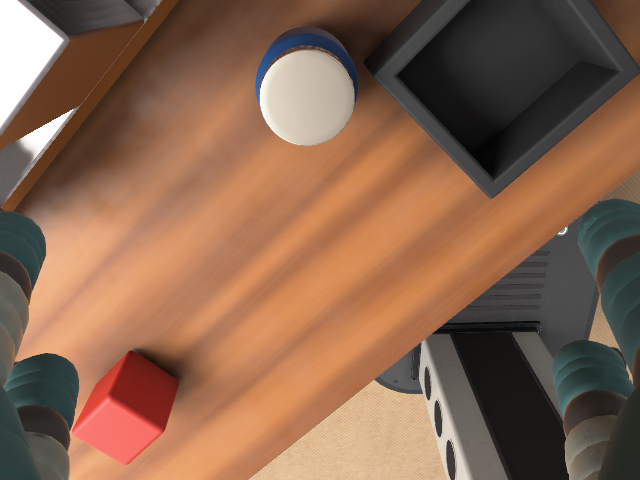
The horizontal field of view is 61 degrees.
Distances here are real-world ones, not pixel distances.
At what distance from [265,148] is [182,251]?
99mm

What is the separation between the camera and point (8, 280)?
0.092 meters

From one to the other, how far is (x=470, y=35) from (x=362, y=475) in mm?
1424

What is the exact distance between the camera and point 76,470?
0.482 m

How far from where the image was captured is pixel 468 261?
39.9 centimetres

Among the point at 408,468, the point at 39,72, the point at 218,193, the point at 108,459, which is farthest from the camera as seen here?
the point at 408,468

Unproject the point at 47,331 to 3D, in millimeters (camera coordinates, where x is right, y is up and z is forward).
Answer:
(-210, -71, 417)

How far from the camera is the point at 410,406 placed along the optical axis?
140.2cm

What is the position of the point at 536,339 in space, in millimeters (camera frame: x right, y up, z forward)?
(386, -177, 963)

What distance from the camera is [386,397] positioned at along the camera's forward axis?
1387 millimetres

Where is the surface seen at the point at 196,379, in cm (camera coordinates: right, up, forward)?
(-10.1, -11.4, 44.0)

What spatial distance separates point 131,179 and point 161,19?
0.110 meters

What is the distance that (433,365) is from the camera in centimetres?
90.5

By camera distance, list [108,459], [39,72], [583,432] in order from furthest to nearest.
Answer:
[108,459], [39,72], [583,432]

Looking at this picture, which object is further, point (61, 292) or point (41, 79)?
point (61, 292)

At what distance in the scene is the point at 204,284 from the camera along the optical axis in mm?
402

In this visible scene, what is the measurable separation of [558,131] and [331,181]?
145mm

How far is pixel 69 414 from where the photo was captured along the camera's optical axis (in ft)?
0.397

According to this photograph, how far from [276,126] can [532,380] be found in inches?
29.53

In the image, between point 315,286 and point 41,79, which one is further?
point 315,286

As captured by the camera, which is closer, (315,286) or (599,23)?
(599,23)

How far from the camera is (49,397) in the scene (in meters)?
0.118

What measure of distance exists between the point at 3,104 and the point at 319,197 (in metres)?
0.214
